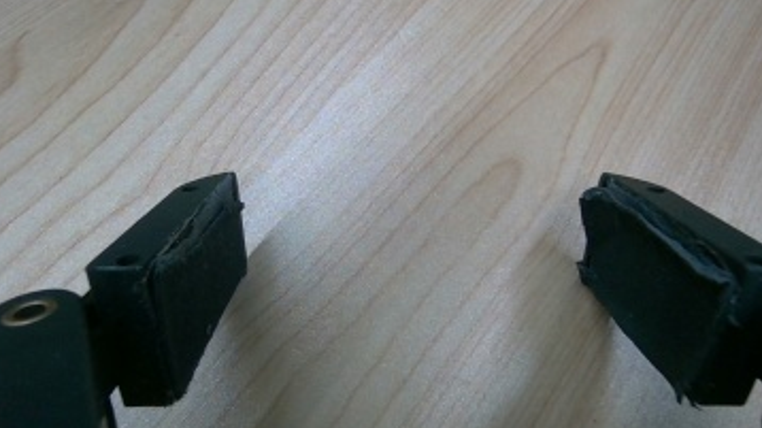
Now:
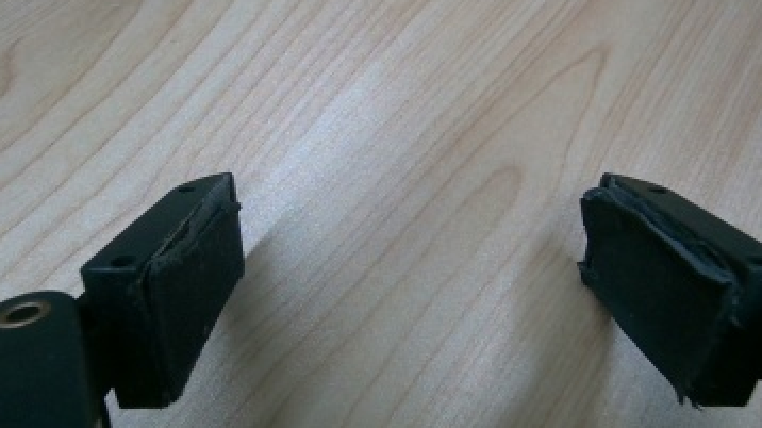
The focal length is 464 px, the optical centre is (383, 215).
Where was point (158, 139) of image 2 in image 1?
[162, 131]
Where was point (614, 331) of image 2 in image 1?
[611, 322]
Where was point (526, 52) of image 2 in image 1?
[527, 47]
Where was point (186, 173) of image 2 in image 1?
[189, 164]
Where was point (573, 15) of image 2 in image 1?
[574, 11]
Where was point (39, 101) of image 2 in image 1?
[45, 92]
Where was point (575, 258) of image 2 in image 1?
[574, 254]
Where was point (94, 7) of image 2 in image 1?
[100, 1]
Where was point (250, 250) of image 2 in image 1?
[251, 240]
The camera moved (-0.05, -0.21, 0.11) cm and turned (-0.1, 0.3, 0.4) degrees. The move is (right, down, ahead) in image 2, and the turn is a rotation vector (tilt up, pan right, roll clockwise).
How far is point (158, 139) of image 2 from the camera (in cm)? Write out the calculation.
In image 1: (162, 131)
Lens distortion: small
Without the rotation = (162, 131) rotated by (0.1, -0.3, -0.4) degrees = (158, 132)
Disparity in y = 132 - 139 = -7 px, too small to triangulate
Depth ≈ 11.6 cm
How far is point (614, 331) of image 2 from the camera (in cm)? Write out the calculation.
In image 1: (611, 322)
Lens distortion: small
Without the rotation = (611, 322) rotated by (0.1, -0.3, -0.4) degrees = (609, 319)
Disparity in y = 319 - 331 = -12 px
Pixels from centre = 319 - 215 = 104 px
Depth = (focal length × move down - pixels from centre × move ahead) / disparity = (464 × (-0.21) - 104 × 0.11) / (-12) = (-97.44 - 11.44) / (-12) = -108.88 / (-12) = 9.1 cm
